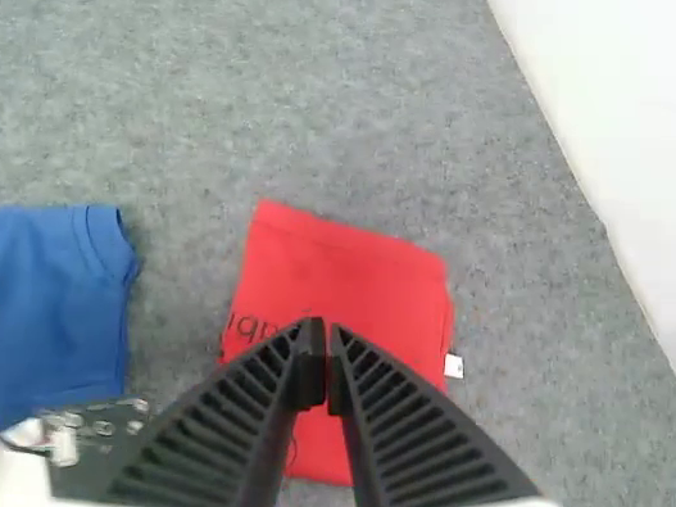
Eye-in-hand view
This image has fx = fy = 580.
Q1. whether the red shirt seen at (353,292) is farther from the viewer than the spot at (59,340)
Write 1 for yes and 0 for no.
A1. 1

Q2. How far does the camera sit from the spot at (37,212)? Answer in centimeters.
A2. 35.2cm

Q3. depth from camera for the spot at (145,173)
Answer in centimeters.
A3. 40.4cm

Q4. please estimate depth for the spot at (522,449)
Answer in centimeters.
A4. 40.8cm

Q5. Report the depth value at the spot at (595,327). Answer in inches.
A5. 18.5in

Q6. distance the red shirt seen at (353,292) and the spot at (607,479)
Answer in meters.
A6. 0.235m

